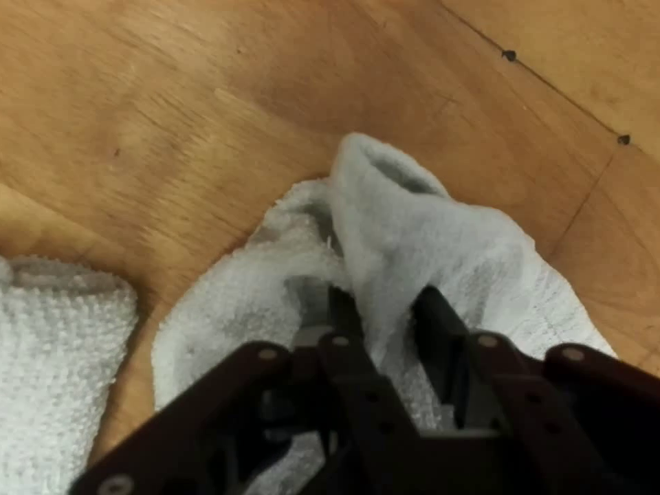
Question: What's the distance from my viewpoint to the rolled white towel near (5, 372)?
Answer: 0.155 m

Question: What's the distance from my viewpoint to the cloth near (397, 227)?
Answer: 0.165 m

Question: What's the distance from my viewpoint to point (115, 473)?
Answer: 0.080 m

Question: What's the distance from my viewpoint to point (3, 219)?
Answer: 0.187 m

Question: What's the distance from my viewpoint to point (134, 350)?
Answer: 0.203 m

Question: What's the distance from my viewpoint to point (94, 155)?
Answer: 0.190 m

